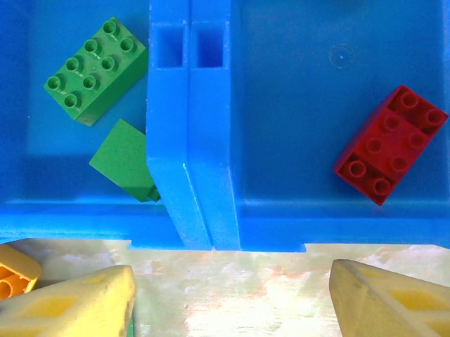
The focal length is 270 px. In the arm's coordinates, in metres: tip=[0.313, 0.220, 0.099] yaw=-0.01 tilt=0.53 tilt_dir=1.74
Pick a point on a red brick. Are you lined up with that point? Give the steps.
Red brick: at (389, 144)
Where the gripper would land: (238, 256)
Error right in the image ≈ 0.084 m
Error up in the image ≈ 0.053 m
Image right, in the arm's axes = (cos(yaw), sin(yaw)) = (cos(-0.01), sin(-0.01)) = (1.000, -0.010)
Image up, in the arm's axes = (-sin(yaw), cos(yaw)) = (0.010, 1.000)
Move = error right × image right + error up × image up = 0.084 × (1.000, -0.010) + 0.053 × (0.010, 1.000) = (0.085, 0.052) m
Target = tip + move = (0.313, 0.220) + (0.085, 0.052) = (0.398, 0.272) m
Distance to move = √(0.085² + 0.052²) = 0.100 m
Lined up (within 0.02 m)? 0.100 ≥ 0.02, so no
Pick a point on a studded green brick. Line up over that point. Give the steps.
Studded green brick: at (95, 71)
Where the gripper would land: (238, 256)
Error right in the image ≈ -0.089 m
Error up in the image ≈ 0.105 m
Image right, in the arm's axes = (cos(yaw), sin(yaw)) = (cos(-0.01), sin(-0.01)) = (1.000, -0.010)
Image up, in the arm's axes = (-sin(yaw), cos(yaw)) = (0.010, 1.000)
Move = error right × image right + error up × image up = -0.089 × (1.000, -0.010) + 0.105 × (0.010, 1.000) = (-0.088, 0.106) m
Target = tip + move = (0.313, 0.220) + (-0.088, 0.106) = (0.225, 0.326) m
Distance to move = √((-0.088)² + 0.106²) = 0.138 m
Already lined up (within 0.02 m)? 0.138 ≥ 0.02, so no
